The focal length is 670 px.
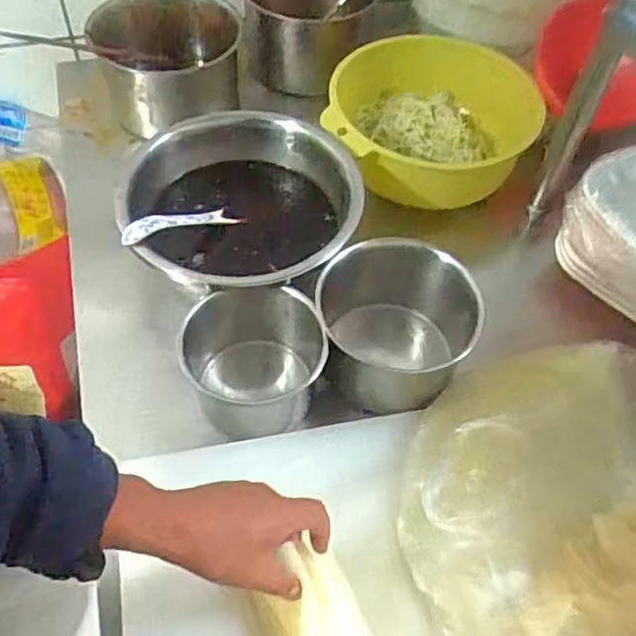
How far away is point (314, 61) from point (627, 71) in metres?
0.488

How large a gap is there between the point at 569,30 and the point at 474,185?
0.231m

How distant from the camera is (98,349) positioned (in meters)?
0.891

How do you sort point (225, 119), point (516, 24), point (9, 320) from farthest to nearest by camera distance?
point (9, 320), point (516, 24), point (225, 119)

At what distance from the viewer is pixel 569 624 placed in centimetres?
49.6

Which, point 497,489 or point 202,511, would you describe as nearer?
point 202,511

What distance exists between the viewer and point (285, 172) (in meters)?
0.808

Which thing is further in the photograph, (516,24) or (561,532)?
(516,24)

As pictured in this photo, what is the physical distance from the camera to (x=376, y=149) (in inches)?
31.63

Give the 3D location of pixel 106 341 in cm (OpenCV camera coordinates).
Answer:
(-28.0, 3.1, 88.9)

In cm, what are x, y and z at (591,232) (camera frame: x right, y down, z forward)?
(28.4, -8.9, 69.6)

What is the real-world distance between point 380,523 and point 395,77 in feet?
2.103

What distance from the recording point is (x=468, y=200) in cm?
84.9

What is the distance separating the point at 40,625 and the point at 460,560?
1.116m

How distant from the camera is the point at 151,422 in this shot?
0.803 metres

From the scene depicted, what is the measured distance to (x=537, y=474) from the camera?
1.937 ft

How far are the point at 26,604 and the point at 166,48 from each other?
3.554ft

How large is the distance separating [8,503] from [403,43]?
2.608ft

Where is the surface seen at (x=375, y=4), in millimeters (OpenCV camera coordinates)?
(84, -459, 980)

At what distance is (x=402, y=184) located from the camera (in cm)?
82.6

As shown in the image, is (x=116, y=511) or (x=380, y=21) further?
(x=380, y=21)

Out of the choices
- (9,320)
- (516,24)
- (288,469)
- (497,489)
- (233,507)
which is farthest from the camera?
(9,320)

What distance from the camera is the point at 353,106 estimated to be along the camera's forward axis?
3.230 feet
